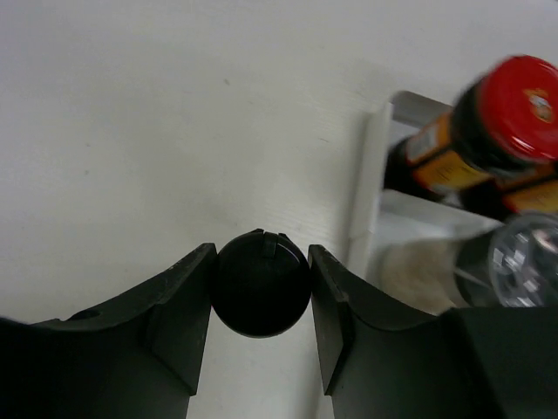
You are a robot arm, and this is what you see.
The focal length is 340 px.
Prompt: Tell me which of the surface at (281, 266) and the surface at (296, 354) is more distant from the lens.
A) the surface at (281, 266)
B) the surface at (296, 354)
Response: B) the surface at (296, 354)

Prompt: Which would the camera see as farther away: the surface at (198, 44) or the surface at (57, 278)?
A) the surface at (57, 278)
B) the surface at (198, 44)
Response: B) the surface at (198, 44)

Prompt: Quick one: the surface at (408, 270) or the surface at (378, 25), which is farther out from the camera?
A) the surface at (378, 25)
B) the surface at (408, 270)
Response: A) the surface at (378, 25)

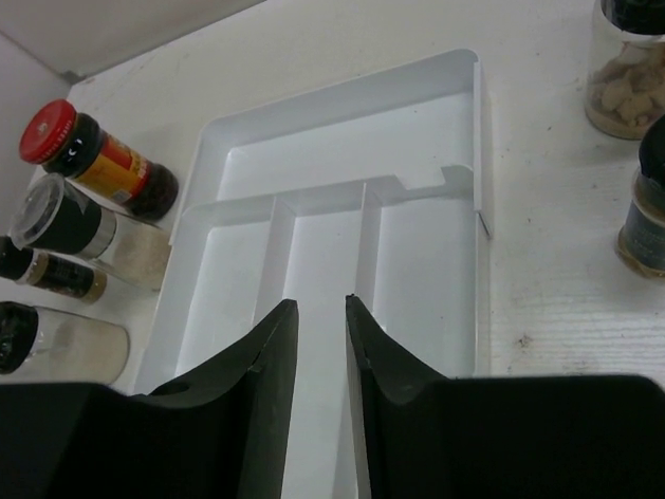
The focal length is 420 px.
Prompt: Tell me which of the surface at (591, 469) and the surface at (361, 296) is more distant from the lens.
A) the surface at (591, 469)
B) the surface at (361, 296)
Response: B) the surface at (361, 296)

Prompt: Which would the camera see as farther away: the surface at (356, 278) or the surface at (34, 296)?
A) the surface at (34, 296)
B) the surface at (356, 278)
Response: A) the surface at (34, 296)

Prompt: Quick one: the surface at (634, 211) or the surface at (599, 406), which is farther out from the camera?
A) the surface at (634, 211)
B) the surface at (599, 406)
Response: A) the surface at (634, 211)

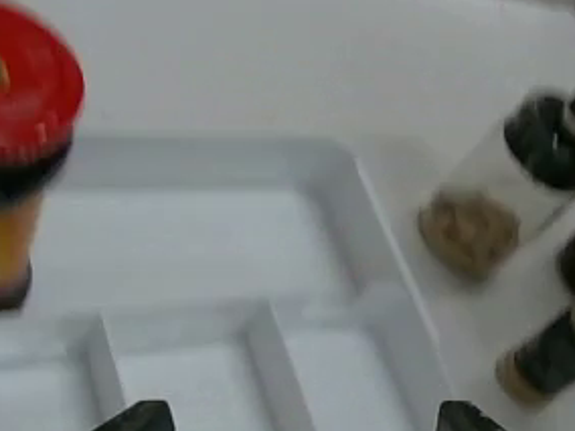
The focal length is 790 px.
Prompt: Tell me which of the surface at (474, 306) and the surface at (245, 332) is more distant from the lens.
A) the surface at (245, 332)
B) the surface at (474, 306)
Response: B) the surface at (474, 306)

Prompt: Which would the camera see as farther away: the surface at (369, 405) or the surface at (33, 383)?
A) the surface at (369, 405)
B) the surface at (33, 383)
Response: A) the surface at (369, 405)

Prompt: Quick one: the surface at (35, 43) or the surface at (260, 241), which is farther out from the camera?
A) the surface at (35, 43)
B) the surface at (260, 241)
Response: B) the surface at (260, 241)

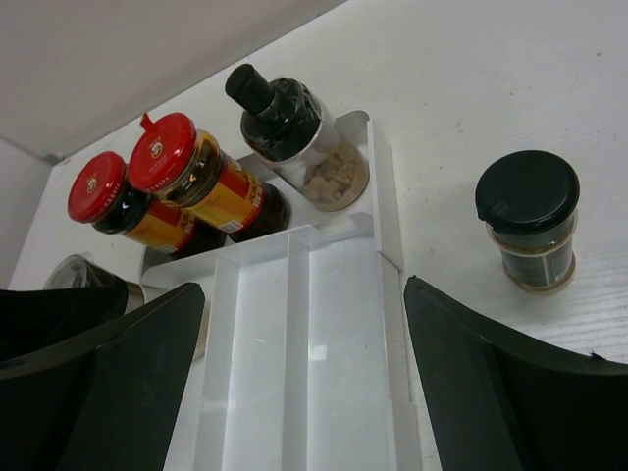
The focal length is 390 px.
Prompt: Tell me which of the surface at (115, 258) and the surface at (29, 262) is more distant from the lens.
A) the surface at (29, 262)
B) the surface at (115, 258)
Response: A) the surface at (29, 262)

Prompt: Which would the camera see as farther away: the surface at (521, 216) or the surface at (300, 237)?
A) the surface at (300, 237)
B) the surface at (521, 216)
Response: A) the surface at (300, 237)

Prompt: Quick one: the surface at (515, 108) or the surface at (81, 313), which is farther out from the camera?
A) the surface at (81, 313)
B) the surface at (515, 108)
Response: B) the surface at (515, 108)

